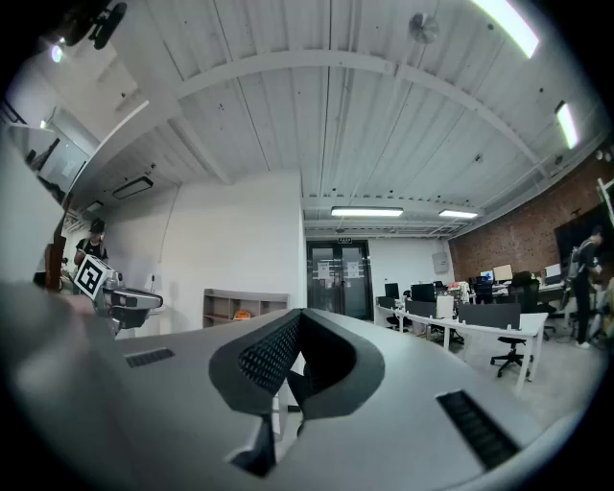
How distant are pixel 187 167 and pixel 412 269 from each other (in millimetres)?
5616

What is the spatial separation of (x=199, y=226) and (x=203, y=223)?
0.259 feet

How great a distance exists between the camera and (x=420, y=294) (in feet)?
6.604

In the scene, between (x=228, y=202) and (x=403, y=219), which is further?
(x=403, y=219)

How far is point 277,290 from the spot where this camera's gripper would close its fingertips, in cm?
136.0

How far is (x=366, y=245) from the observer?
13.493 feet

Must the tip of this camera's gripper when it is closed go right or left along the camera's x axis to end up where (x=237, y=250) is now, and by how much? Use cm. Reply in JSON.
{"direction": "left", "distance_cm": 74.9}

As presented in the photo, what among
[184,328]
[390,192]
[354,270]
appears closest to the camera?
[184,328]

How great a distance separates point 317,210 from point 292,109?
2.005 meters

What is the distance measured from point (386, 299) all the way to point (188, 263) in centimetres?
381.0

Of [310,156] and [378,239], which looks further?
[378,239]

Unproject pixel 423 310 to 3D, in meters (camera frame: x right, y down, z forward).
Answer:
(1.843, 1.082, 1.806)

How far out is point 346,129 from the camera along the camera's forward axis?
1.262 metres

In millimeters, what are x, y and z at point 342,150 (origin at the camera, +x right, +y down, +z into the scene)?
(426, -1081, 1520)

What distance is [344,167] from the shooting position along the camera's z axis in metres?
1.795

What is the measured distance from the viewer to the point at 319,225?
10.902ft

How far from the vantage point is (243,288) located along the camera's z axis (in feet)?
4.525

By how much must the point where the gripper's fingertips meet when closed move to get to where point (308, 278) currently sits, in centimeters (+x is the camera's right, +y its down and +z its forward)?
(5.4, 97.0, 385.8)

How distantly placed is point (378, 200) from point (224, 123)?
2.549m

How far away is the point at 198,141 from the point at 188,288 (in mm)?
1592

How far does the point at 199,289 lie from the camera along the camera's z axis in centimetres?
137.5

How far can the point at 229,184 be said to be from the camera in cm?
175.9

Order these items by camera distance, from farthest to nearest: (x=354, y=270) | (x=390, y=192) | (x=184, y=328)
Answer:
1. (x=354, y=270)
2. (x=390, y=192)
3. (x=184, y=328)

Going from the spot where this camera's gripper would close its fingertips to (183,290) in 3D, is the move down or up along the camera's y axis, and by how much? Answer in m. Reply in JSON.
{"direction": "down", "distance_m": 0.519}

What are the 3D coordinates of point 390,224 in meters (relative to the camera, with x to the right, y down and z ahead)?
(1.985, -0.401, 3.139)

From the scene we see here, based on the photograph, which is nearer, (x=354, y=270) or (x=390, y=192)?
(x=390, y=192)

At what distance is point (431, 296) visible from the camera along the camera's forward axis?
1.767 metres
